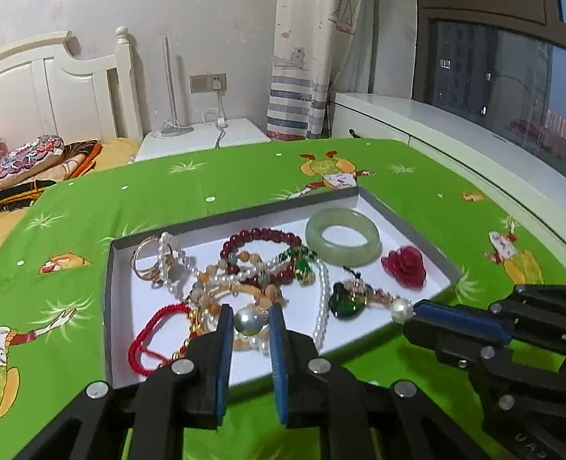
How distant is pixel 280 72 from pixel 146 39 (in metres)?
0.65

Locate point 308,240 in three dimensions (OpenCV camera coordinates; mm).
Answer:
(25, 10, 272)

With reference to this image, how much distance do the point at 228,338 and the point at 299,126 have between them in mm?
1083

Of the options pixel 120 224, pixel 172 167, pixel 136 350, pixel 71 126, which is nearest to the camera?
pixel 136 350

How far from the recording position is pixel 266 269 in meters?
0.23

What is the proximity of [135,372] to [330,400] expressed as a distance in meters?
0.16

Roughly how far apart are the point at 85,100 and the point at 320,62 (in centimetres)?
104.9

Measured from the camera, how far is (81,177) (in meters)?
0.43

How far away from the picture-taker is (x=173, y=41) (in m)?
1.01

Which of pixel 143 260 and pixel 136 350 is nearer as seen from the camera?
pixel 136 350

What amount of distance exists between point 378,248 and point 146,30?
1.34 meters

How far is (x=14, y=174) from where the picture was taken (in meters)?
0.64

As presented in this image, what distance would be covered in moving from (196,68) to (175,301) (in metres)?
1.27

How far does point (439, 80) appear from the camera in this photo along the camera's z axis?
877mm

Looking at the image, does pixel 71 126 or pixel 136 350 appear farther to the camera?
pixel 71 126

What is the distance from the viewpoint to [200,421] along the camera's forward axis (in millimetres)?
62

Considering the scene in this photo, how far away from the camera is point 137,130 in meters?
1.16

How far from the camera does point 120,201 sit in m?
0.36

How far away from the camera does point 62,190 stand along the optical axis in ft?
1.29

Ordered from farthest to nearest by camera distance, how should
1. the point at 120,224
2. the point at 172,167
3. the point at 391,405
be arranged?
the point at 172,167
the point at 120,224
the point at 391,405

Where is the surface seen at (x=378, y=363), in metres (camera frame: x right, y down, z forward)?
(0.073, 0.096, 0.183)

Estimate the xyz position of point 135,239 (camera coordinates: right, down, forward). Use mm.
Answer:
(-141, 8, 243)
